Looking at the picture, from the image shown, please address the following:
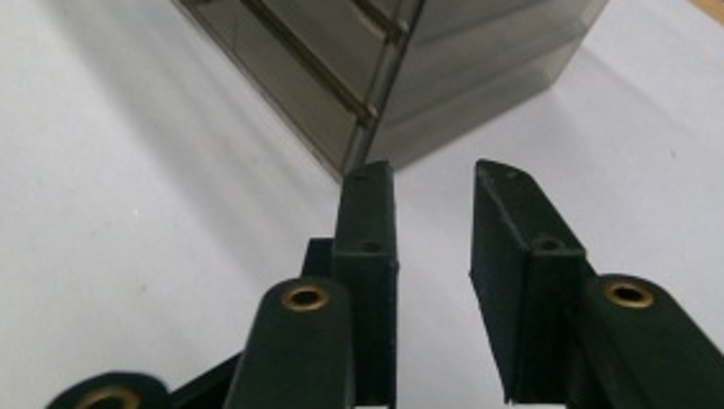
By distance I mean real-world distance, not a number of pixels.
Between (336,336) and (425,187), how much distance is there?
154 mm

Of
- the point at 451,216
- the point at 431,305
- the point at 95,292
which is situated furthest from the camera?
the point at 451,216

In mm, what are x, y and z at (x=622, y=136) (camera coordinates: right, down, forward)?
(126, -33, 260)

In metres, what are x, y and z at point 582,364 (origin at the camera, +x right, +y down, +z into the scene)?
(0.028, 0.020, 0.071)

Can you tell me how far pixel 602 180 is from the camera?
0.784 feet

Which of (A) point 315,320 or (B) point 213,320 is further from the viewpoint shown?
(B) point 213,320

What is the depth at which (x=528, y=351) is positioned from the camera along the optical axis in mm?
78

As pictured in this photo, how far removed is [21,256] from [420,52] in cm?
12.9

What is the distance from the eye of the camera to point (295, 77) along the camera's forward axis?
0.644 ft

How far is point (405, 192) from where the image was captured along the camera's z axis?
210mm

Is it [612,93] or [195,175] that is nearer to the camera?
[195,175]

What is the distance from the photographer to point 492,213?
0.295 feet

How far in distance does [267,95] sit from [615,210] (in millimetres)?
151

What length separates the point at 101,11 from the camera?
0.749ft

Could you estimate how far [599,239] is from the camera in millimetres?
219

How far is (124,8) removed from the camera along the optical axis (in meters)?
0.23

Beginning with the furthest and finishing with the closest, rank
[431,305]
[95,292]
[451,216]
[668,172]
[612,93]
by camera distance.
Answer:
[612,93]
[668,172]
[451,216]
[431,305]
[95,292]

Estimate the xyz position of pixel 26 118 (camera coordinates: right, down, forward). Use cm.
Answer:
(-11.3, -2.9, 19.1)

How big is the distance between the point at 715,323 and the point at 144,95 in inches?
9.13

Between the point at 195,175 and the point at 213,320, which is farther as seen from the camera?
the point at 195,175

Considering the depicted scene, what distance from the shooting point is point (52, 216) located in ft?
0.57

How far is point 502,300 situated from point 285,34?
13.6 centimetres

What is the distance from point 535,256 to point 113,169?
15.6 cm
